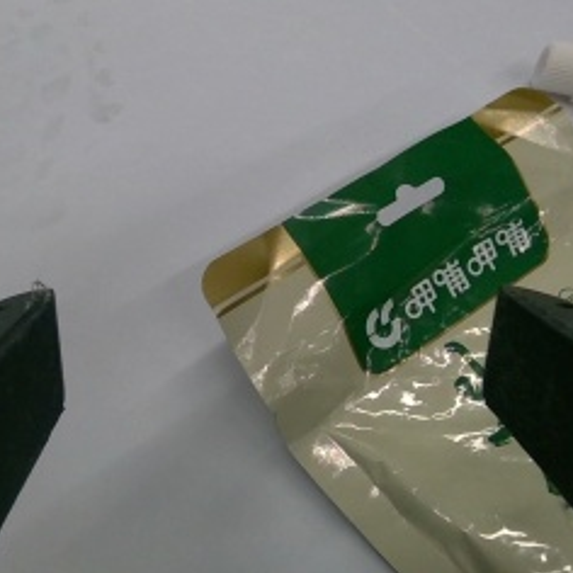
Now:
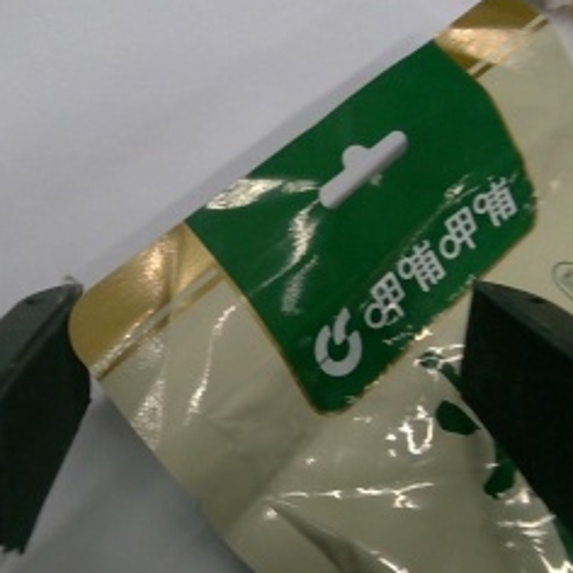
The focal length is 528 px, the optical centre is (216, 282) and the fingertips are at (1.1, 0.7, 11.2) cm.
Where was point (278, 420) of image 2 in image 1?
[336, 372]
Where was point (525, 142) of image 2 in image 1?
[540, 195]
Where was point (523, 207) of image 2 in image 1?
[536, 243]
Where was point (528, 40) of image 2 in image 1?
[545, 121]
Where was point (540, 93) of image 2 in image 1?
[553, 160]
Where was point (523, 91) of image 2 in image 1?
[539, 157]
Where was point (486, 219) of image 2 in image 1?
[506, 249]
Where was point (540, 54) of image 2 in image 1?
[554, 132]
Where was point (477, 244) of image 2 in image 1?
[497, 267]
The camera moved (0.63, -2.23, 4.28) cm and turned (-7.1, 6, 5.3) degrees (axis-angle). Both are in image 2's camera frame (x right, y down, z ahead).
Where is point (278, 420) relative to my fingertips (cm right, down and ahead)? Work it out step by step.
Same point in image 1: (336, 372)
Lens distortion: small
With the camera's turn undone = (336, 372) rotated by (7.1, -6, -5.3) degrees = (282, 296)
Disparity in y = 296 - 420 = -124 px
Pixels from centre = 296 - 282 = 14 px
Depth = (focal length * move down - pixels from centre * move ahead) / disparity = (528 * (-2.23) - 14 * 4.28) / (-124) = (-1177.44 - 59.92) / (-124) = -1237.36 / (-124) = 10.0 cm
Right of the camera = (x - centre x) * depth / focal length = (278 - 216) * 10.0 / 528 = 1.2 cm
Down from the camera = (y - centre y) * depth / focal length = (420 - 282) * 10.0 / 528 = 2.6 cm
Offset = (right, down, depth) - fingertips = (1.2, 2.6, 10.0) - (1.1, 0.7, 11.2) = (0.1, 1.9, -1.2) cm
Would closing now pinch that exact spot? maybe
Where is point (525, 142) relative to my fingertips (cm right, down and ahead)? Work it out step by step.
Same point in image 1: (540, 195)
Lens distortion: small
With the camera's turn undone = (540, 195) rotated by (7.1, -6, -5.3) degrees = (465, 106)
Disparity in x = 465 - 525 = -60 px
Pixels from centre = 465 - 216 = 249 px
Depth = (focal length * move right - pixels from centre * move ahead) / disparity = (528 * 0.63 - 249 * 4.28) / (-60) = (332.64 - 1065.72) / (-60) = -733.08 / (-60) = 12.2 cm
Right of the camera = (x - centre x) * depth / focal length = (525 - 216) * 12.2 / 528 = 7.1 cm
Down from the camera = (y - centre y) * depth / focal length = (142 - 282) * 12.2 / 528 = -3.2 cm
Offset = (right, down, depth) - fingertips = (7.1, -3.2, 12.2) - (1.1, 0.7, 11.2) = (6.0, -3.9, 1.0) cm
Would closing now pinch that exact spot? no
